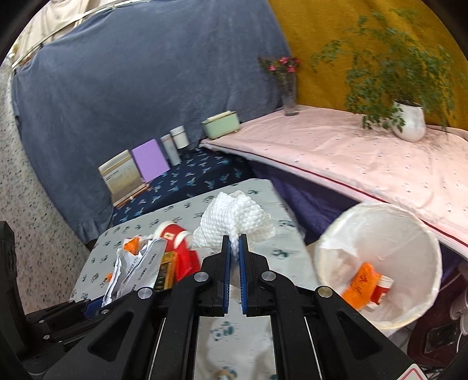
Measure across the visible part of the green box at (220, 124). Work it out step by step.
Real span ~ 19.8 cm
Opposite edges: (204, 131), (238, 118)
Span in the image = sqrt((238 - 204)**2 + (131 - 118)**2) = 36 px
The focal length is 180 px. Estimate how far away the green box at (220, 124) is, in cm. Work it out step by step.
Depth = focal length * real span / span in the image = 180 * 19.8 / 36 = 99.0 cm
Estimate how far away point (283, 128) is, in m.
0.805
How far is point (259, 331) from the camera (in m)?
0.198
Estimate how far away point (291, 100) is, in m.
0.977
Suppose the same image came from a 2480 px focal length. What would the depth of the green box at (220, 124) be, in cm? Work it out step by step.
Depth = focal length * real span / span in the image = 2480 * 19.8 / 36 = 1364.0 cm
